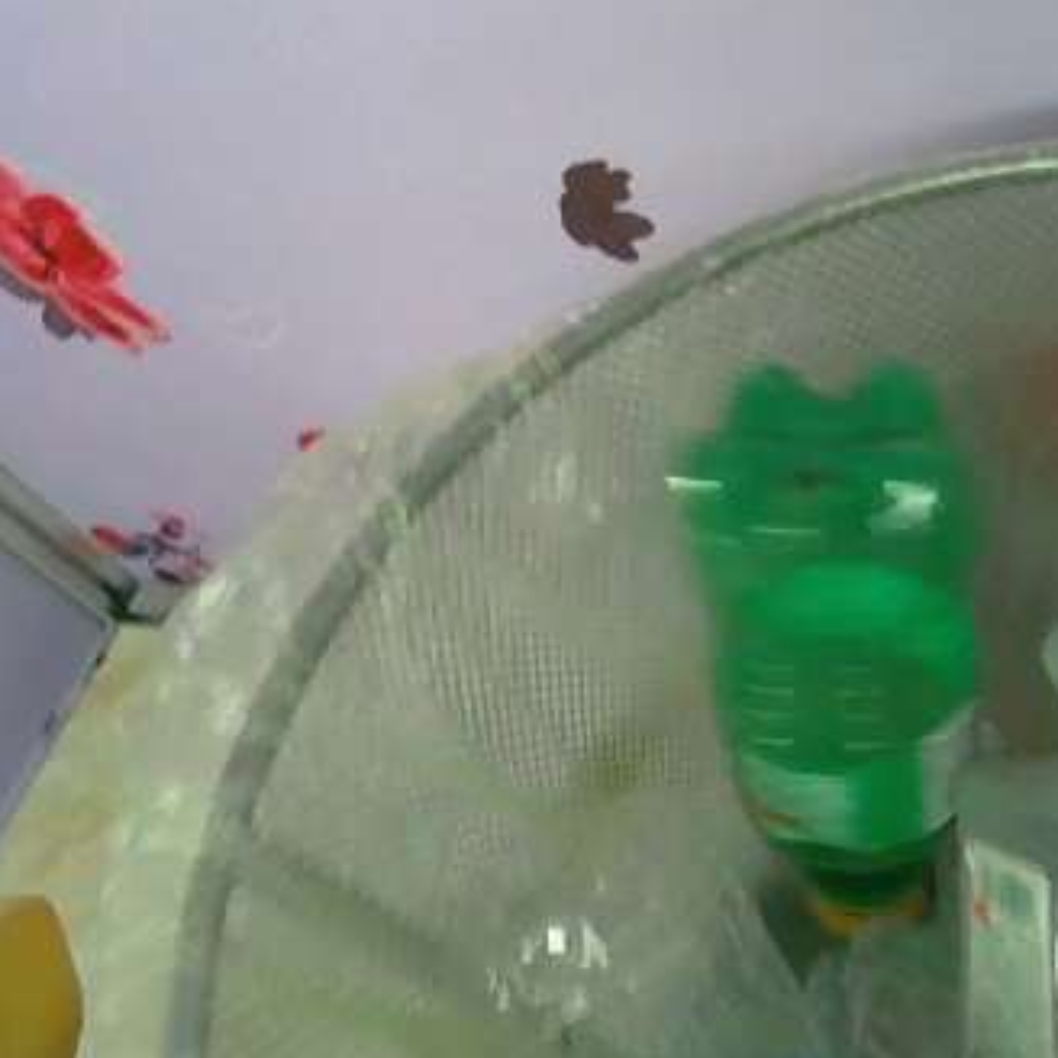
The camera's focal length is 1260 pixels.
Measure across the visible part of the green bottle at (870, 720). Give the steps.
True size ≈ 11.8 cm
Edges: (801, 383), (909, 907)
Size in pixels = √((909 − 801)² + (907 − 383)²) = 535 px
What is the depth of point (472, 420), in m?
0.259
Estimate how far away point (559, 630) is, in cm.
28.3
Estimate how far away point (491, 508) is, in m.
0.264
